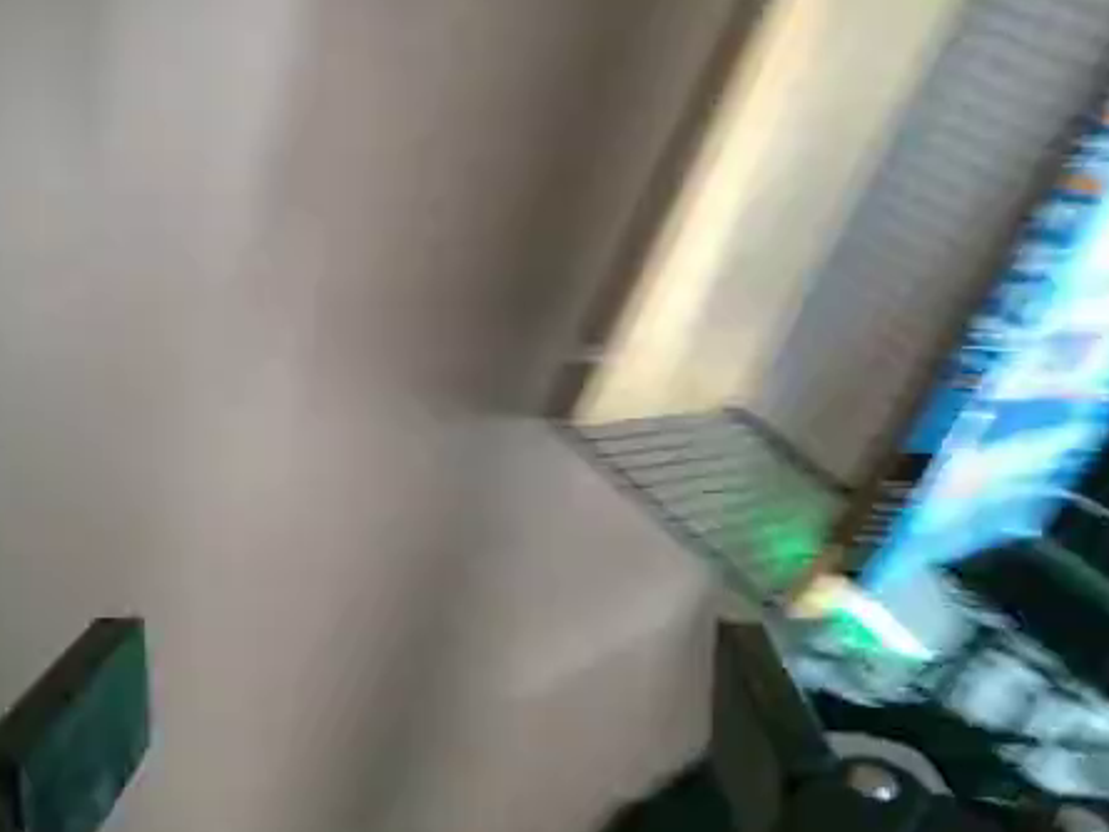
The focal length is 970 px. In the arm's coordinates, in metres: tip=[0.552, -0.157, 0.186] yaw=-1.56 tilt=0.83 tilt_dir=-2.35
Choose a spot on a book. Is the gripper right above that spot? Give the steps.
Book: at (1070, 312)
Where the gripper would land: (58, 170)
Offset right in the image ≈ 0.311 m
Offset up in the image ≈ -0.098 m
Image right, in the arm's axes = (cos(yaw), sin(yaw)) = (cos(-1.56), sin(-1.56)) = (0.011, -1.000)
Image up, in the arm's axes = (-sin(yaw), cos(yaw)) = (1.000, 0.011)
Move = offset right × image right + offset up × image up = 0.311 × (0.011, -1.000) + (-0.098) × (1.000, 0.011) = (-0.095, -0.312) m
New position = tip + move = (0.552, -0.157) + (-0.095, -0.312) = (0.457, -0.469) m
Distance to move = √((-0.095)² + (-0.312)²) = 0.326 m
Lined up (within 0.02 m)? 0.326 ≥ 0.02, so no
